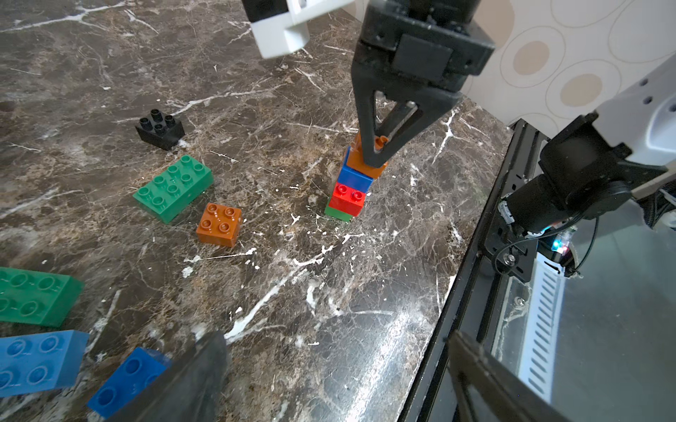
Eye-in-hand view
Operator question: how far should I jog the arm left/right and up/down to center on the lego seen at 186,179 (centimeters)? left by 14.9 cm and up by 0.7 cm
What translation of the gripper, in its own frame, lands the fingertips on the small blue brick seen at 146,362 (centimeters)? left by 11.9 cm, down by 5.9 cm and forward by 3.0 cm
Can you confirm the jaws are lined up with the orange square brick seen at 221,218 to within 5 cm? Yes or no? no
